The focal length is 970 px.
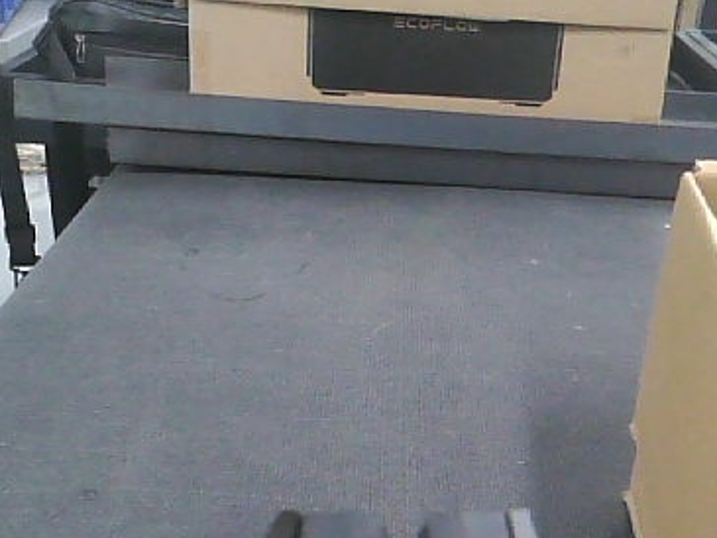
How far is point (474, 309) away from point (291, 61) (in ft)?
1.12

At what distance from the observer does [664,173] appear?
979 millimetres

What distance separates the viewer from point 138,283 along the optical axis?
778 millimetres

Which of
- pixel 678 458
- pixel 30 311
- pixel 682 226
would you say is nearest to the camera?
pixel 678 458

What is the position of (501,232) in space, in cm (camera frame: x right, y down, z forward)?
(13.3, -3.4, 89.9)

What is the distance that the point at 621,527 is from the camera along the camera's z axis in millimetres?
526

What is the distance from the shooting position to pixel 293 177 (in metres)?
1.00

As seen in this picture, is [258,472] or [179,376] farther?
[179,376]

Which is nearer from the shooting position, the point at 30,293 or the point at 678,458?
the point at 678,458

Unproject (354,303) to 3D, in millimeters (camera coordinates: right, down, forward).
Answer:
(-3, 27, 759)

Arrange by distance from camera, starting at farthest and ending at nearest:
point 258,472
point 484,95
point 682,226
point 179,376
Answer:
point 484,95
point 179,376
point 258,472
point 682,226

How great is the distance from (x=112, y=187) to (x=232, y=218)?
0.453 ft

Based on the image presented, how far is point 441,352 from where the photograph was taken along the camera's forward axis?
2.268 ft

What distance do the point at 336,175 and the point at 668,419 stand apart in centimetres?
59.9

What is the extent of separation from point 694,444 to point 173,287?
0.48 meters

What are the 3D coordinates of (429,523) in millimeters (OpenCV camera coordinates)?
(7, 25, 95)

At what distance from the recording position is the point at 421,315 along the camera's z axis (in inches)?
29.33

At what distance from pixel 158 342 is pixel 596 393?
1.010 ft

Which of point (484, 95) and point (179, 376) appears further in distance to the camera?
point (484, 95)

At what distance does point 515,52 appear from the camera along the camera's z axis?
0.95 m

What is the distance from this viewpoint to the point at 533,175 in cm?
98.6

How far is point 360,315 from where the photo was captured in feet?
2.43

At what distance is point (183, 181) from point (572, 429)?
1.715 feet
